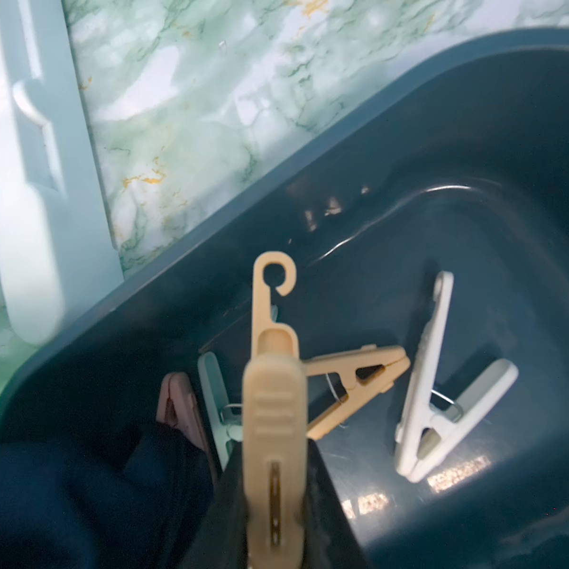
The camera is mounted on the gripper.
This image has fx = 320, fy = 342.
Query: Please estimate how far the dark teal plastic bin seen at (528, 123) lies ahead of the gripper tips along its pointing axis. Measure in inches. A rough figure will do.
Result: 2 inches
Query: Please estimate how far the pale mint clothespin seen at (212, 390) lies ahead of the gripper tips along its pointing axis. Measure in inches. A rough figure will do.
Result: 2 inches
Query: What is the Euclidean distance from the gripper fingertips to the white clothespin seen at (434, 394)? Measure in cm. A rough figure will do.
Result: 8 centimetres
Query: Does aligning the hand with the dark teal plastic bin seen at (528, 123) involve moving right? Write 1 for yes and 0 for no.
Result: 1
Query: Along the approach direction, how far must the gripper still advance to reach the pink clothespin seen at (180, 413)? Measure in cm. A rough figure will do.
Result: 4 centimetres
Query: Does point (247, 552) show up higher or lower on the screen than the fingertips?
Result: Lower
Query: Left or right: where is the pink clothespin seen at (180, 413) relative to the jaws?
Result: Left
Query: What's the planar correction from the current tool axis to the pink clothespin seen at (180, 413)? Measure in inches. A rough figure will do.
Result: Left: 1 inch; down: 1 inch
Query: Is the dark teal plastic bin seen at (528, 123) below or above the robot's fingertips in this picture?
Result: Above
